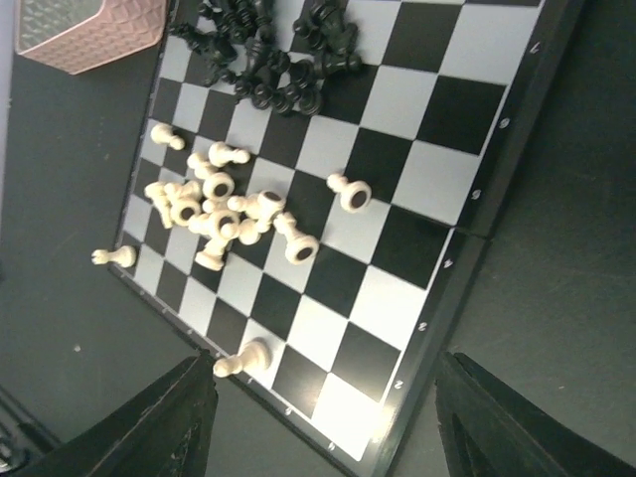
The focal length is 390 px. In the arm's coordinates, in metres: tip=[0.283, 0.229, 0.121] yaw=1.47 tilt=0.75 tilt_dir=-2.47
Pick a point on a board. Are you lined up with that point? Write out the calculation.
Board: at (354, 322)
Spot straight below the gripper: (441, 322)
Offset right in the picture: about -0.045 m
Offset up in the picture: about -0.004 m
Picture right, in the arm's axes = (cos(yaw), sin(yaw)) = (cos(1.47), sin(1.47)) = (0.101, 0.995)
Picture up, in the arm's axes = (-sin(yaw), cos(yaw)) = (-0.995, 0.101)
Move = offset right * picture right + offset up * picture up = -0.045 * (0.101, 0.995) + (-0.004) * (-0.995, 0.101) = (-0.001, -0.045) m
Goal = tip + move = (0.283, 0.229) + (-0.001, -0.045) = (0.282, 0.184) m
Distance to move = sqrt((-0.001)^2 + (-0.045)^2) = 0.045 m
Lined up (within 0.02 m)? 0.045 >= 0.02, so no
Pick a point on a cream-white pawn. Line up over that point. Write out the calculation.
Cream-white pawn: at (124, 255)
Spot straight below the gripper: (441, 322)
Offset right in the picture: about -0.246 m
Offset up in the picture: about 0.033 m
Picture right, in the arm's axes = (cos(yaw), sin(yaw)) = (cos(1.47), sin(1.47)) = (0.101, 0.995)
Picture up, in the arm's axes = (-sin(yaw), cos(yaw)) = (-0.995, 0.101)
Move = offset right * picture right + offset up * picture up = -0.246 * (0.101, 0.995) + 0.033 * (-0.995, 0.101) = (-0.058, -0.241) m
Goal = tip + move = (0.283, 0.229) + (-0.058, -0.241) = (0.225, -0.012) m
Distance to move = sqrt((-0.058)^2 + (-0.241)^2) = 0.248 m
Lined up before the move (within 0.02 m)? 0.248 >= 0.02, so no
